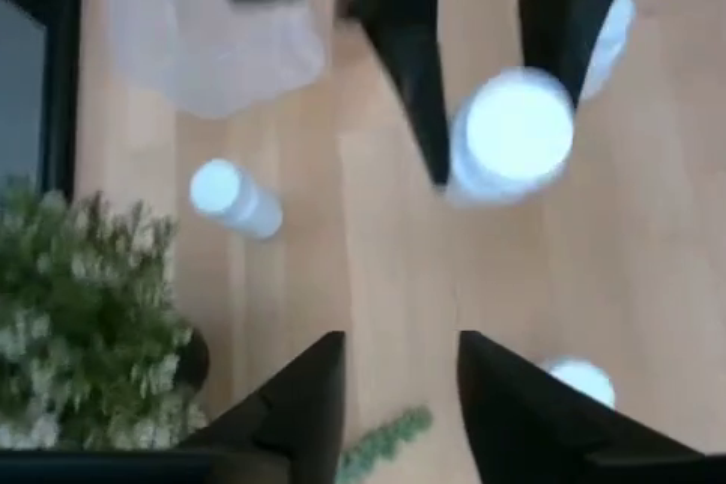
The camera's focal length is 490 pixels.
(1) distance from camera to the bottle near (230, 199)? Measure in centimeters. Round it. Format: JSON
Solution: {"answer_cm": 31}
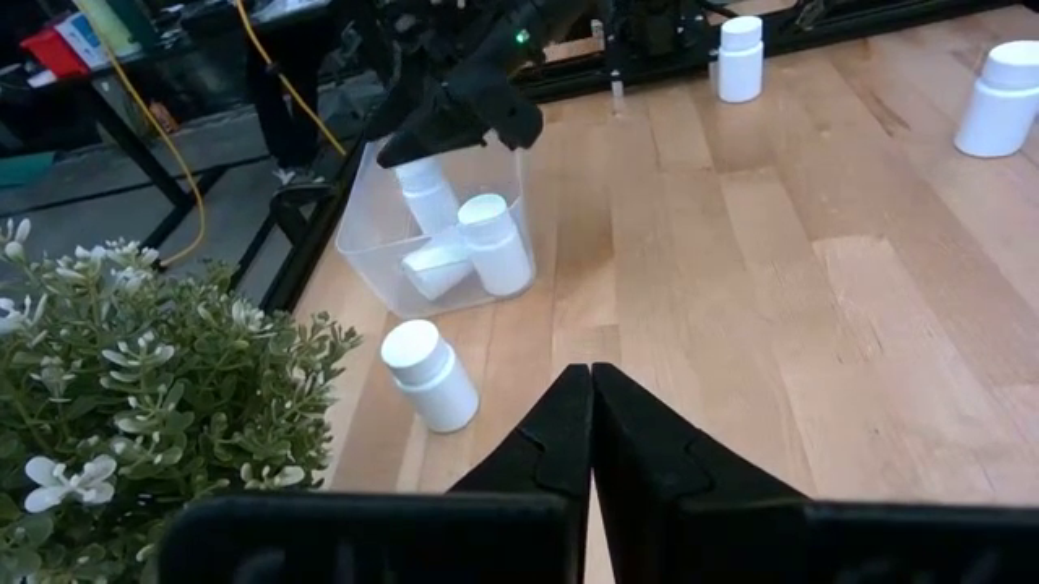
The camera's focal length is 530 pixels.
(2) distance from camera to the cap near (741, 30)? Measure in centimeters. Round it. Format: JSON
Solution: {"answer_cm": 49}
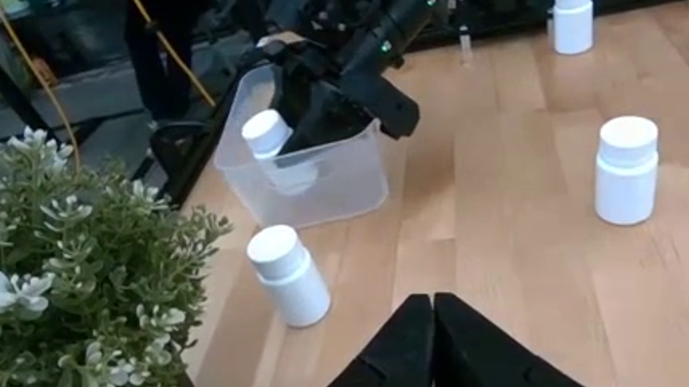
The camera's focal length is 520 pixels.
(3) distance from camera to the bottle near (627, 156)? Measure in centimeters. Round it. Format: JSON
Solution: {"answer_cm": 34}
